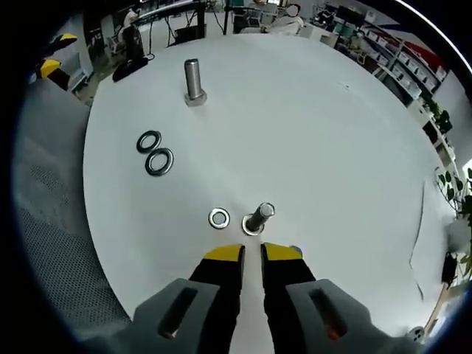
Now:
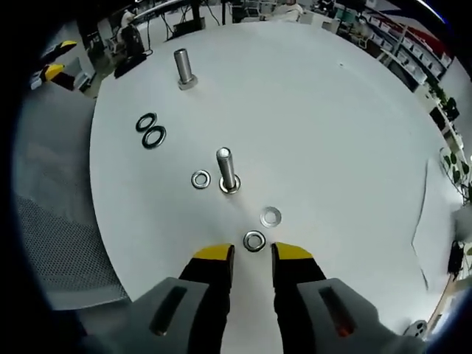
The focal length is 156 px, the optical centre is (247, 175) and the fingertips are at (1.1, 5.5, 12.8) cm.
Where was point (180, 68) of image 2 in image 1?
[189, 82]
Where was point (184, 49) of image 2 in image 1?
[196, 60]
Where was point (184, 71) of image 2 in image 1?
[194, 86]
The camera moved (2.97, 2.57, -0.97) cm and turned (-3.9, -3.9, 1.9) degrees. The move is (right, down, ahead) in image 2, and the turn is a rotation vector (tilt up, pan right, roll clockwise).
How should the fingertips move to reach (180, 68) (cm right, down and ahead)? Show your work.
Same point in image 1: (189, 82)
Lens distortion: too large to triangulate
Depth ≈ 17.5 cm
Right of the camera ≈ -9.9 cm
Down from the camera ≈ -15.8 cm
From the fingertips = (right, down, depth) - fingertips = (-9.9, -15.8, 17.5) - (1.1, 5.5, 12.8) = (-11.0, -21.3, 4.7) cm
Is that point where the fingertips would close? no
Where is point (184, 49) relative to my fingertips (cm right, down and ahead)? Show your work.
Same point in image 1: (196, 60)
Lens distortion: too large to triangulate
Depth ≈ 15.0 cm
Right of the camera ≈ -8.6 cm
Down from the camera ≈ -17.4 cm
From the fingertips = (right, down, depth) - fingertips = (-8.6, -17.4, 15.0) - (1.1, 5.5, 12.8) = (-9.7, -22.9, 2.2) cm
Is that point where the fingertips would close? no
